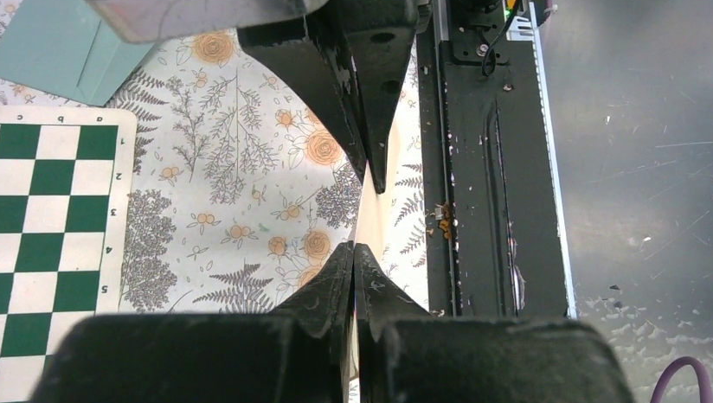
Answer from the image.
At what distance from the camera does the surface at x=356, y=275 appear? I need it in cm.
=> 10.8
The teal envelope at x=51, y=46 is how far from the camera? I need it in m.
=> 0.397
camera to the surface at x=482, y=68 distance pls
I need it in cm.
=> 43.7
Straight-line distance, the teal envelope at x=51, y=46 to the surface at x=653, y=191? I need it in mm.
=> 696
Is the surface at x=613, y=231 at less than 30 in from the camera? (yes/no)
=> yes
